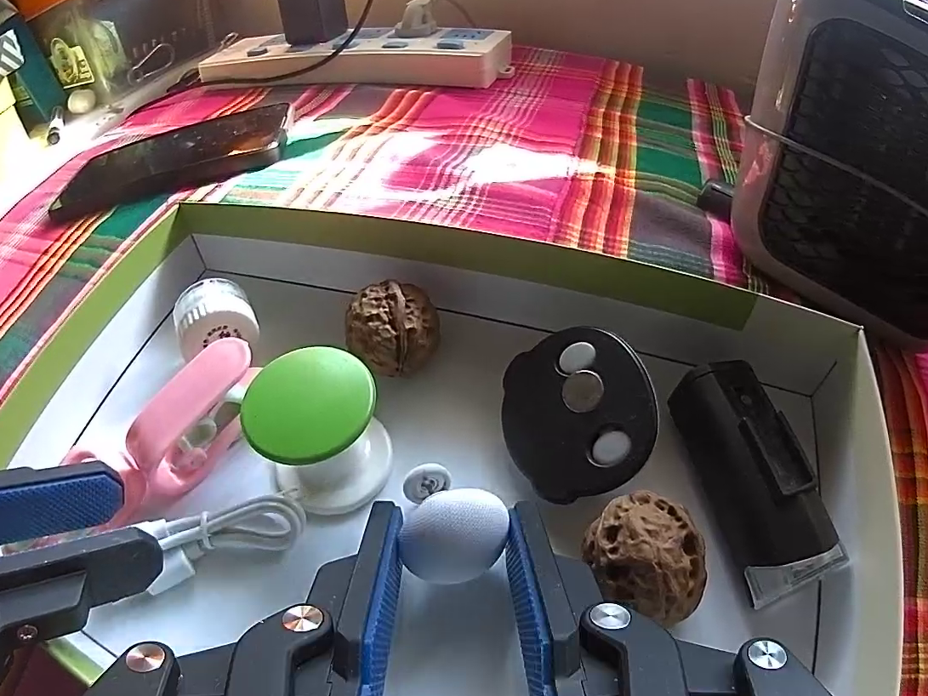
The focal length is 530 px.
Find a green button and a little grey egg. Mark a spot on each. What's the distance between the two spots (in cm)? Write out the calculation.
Green button: pixel (309, 402), depth ≈ 11.8 cm
Little grey egg: pixel (455, 535), depth ≈ 10.7 cm
Difference in the image plane ≈ 4.3 cm
Depth difference = 11.8 - 10.7 = 1.1 cm
Total distance = √(difference in the image plane² + depth difference²) = √(4.3² + 1.1²) = 4.4 cm
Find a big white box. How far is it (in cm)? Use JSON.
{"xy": [870, 427], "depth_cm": 10.5}
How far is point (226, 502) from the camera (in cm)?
13.6
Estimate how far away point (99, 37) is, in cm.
34.6
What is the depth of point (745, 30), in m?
0.305
